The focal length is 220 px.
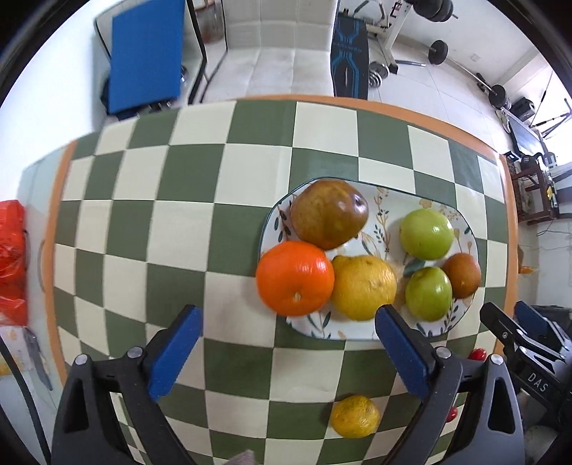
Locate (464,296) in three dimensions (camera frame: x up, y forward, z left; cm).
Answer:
(-6.0, 18.1, -19.9)

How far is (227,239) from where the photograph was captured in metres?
0.23

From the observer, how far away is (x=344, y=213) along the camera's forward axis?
0.17m

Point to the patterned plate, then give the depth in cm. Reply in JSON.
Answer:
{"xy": [422, 200], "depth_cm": 21.6}

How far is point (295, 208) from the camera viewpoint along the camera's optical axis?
0.603 feet

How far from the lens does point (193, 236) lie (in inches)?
9.09

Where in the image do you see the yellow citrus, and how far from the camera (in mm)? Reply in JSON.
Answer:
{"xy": [363, 287], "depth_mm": 166}

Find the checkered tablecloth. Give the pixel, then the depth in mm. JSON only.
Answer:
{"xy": [150, 229], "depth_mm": 230}

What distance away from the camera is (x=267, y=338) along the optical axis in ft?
0.74

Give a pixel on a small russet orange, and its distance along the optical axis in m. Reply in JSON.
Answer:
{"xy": [462, 275], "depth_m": 0.182}

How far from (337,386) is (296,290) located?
16.2 centimetres

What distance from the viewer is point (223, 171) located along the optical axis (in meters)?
0.24

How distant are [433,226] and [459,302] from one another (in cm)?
12.8

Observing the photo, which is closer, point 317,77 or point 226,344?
point 226,344

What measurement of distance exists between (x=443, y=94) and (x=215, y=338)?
208.3 cm

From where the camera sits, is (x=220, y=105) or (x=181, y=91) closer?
(x=220, y=105)

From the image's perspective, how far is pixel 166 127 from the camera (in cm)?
24.1

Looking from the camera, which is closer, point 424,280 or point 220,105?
point 424,280

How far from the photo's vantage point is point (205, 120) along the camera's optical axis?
24.3 cm

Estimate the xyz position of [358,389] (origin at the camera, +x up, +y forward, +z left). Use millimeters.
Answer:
(-186, 221, -90)

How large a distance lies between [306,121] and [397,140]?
0.13 m
